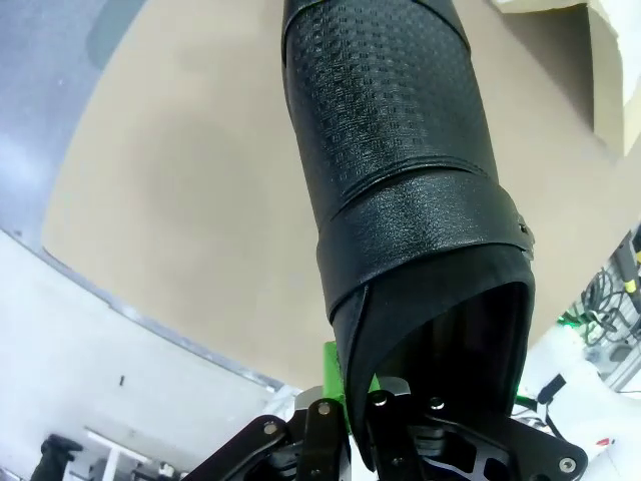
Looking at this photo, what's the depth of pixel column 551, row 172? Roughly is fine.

The camera is separated from pixel column 551, row 172 by 34 cm.

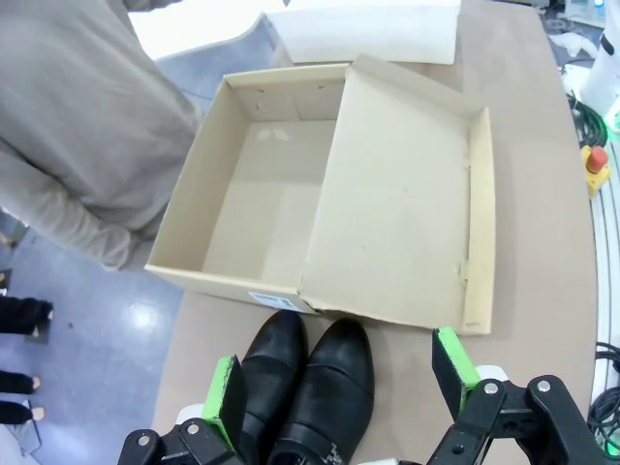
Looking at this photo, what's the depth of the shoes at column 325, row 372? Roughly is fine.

The camera is separated from the shoes at column 325, row 372 by 38 cm.

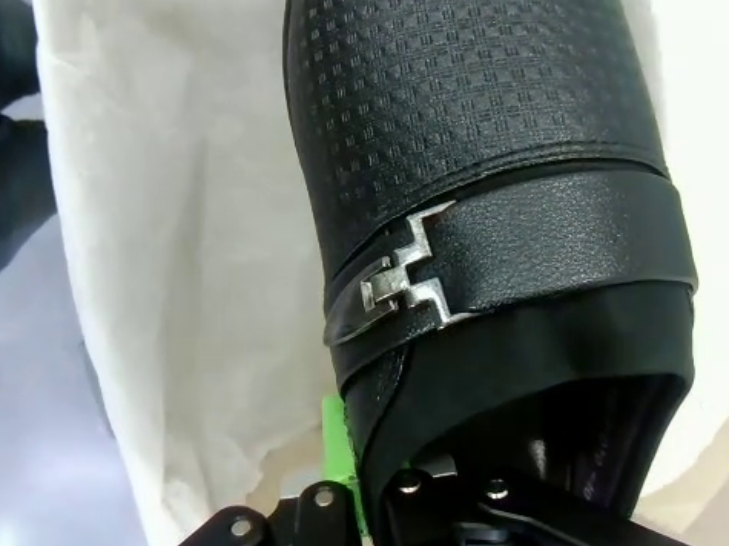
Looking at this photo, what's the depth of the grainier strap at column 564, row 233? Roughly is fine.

The camera is separated from the grainier strap at column 564, row 233 by 9 cm.

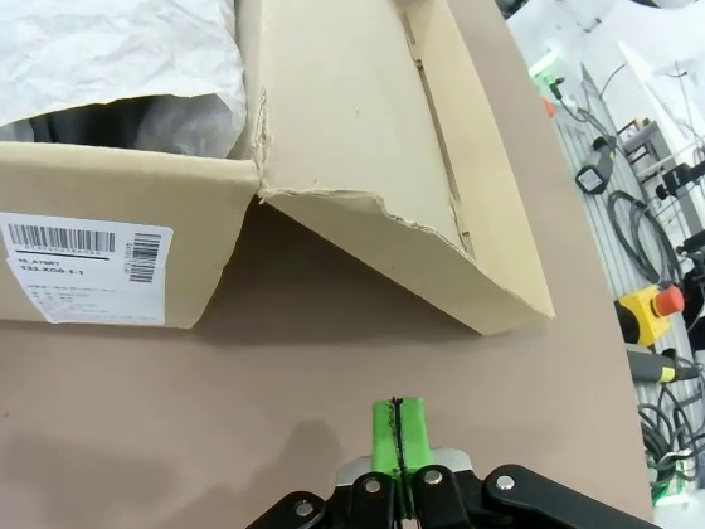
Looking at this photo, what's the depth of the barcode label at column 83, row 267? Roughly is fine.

The camera is separated from the barcode label at column 83, row 267 by 12 cm.

